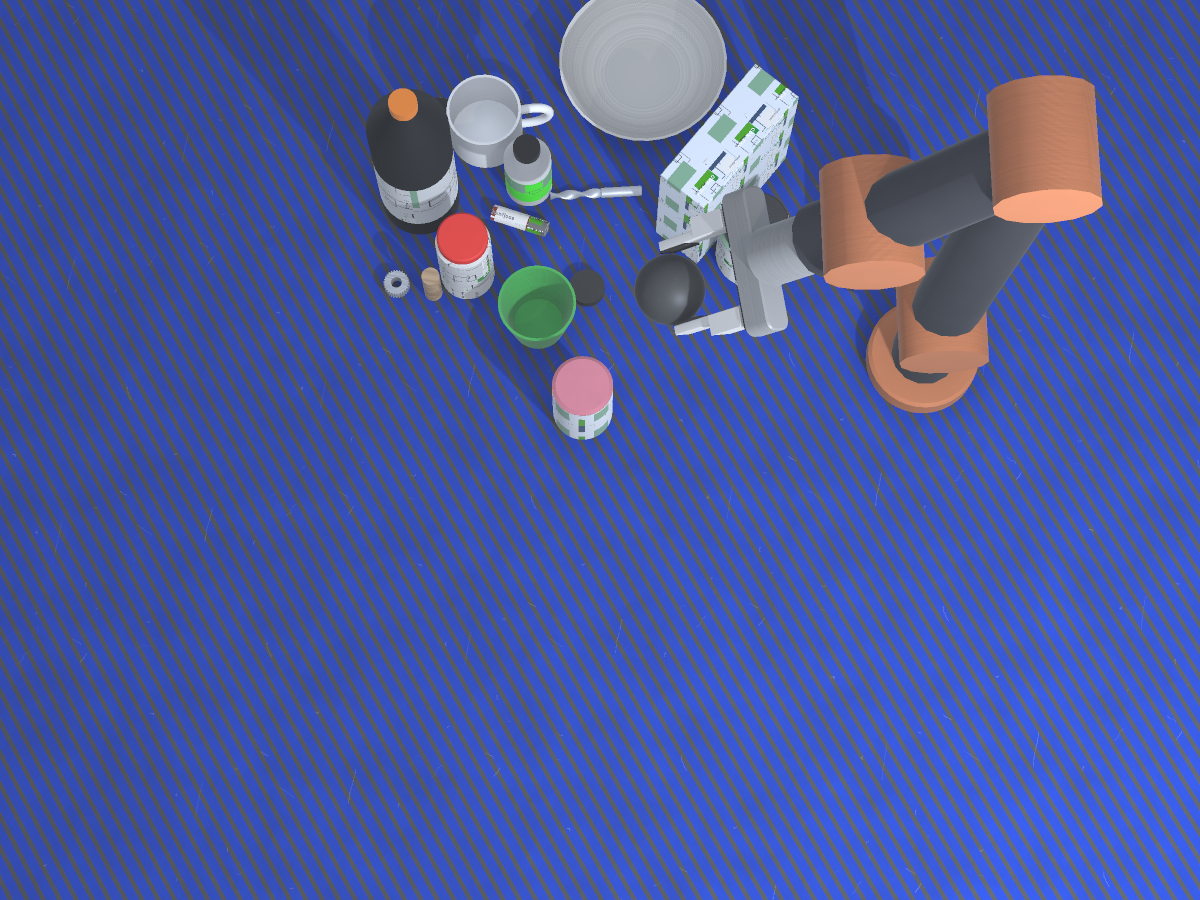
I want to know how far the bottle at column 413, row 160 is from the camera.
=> 9.2ft
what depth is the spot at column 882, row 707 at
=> 9.5ft
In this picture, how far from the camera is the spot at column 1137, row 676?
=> 9.6ft
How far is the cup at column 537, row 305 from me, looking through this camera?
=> 9.9ft
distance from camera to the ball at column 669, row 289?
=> 8.7ft
